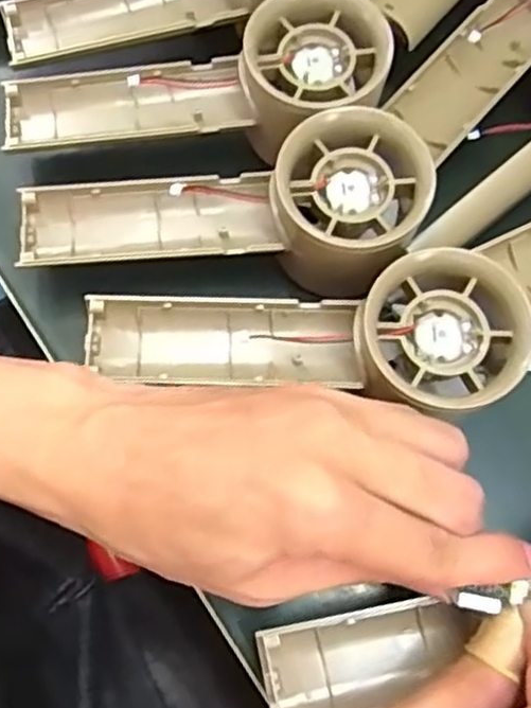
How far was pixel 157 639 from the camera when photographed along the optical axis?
0.471 metres

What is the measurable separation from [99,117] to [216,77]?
2.08 inches

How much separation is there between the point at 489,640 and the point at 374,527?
0.058 metres

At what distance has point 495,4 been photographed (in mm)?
319

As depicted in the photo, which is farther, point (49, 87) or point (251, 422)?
point (49, 87)

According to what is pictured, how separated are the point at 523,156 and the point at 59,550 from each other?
33.6cm

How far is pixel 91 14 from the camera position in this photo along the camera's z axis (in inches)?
12.78

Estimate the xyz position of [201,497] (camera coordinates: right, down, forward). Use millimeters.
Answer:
(-18, 40, 205)

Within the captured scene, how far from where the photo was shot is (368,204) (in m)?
0.278

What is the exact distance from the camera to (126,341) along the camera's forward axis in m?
0.282

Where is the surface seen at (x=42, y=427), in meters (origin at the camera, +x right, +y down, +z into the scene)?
(-0.070, 0.023, 0.227)

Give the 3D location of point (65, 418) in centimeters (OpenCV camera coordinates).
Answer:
(-6.3, 2.0, 22.9)

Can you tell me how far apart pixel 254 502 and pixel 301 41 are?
0.631 feet

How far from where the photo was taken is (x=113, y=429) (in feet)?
0.739

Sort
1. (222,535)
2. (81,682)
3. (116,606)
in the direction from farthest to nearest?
1. (116,606)
2. (81,682)
3. (222,535)

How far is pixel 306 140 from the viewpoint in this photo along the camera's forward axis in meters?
0.278

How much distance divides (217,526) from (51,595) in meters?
0.284

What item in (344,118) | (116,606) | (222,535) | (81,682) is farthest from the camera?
(116,606)

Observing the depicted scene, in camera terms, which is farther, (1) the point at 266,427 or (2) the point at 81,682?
(2) the point at 81,682

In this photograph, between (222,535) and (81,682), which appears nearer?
(222,535)

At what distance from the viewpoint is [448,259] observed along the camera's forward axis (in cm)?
26.1

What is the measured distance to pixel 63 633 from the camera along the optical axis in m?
0.447
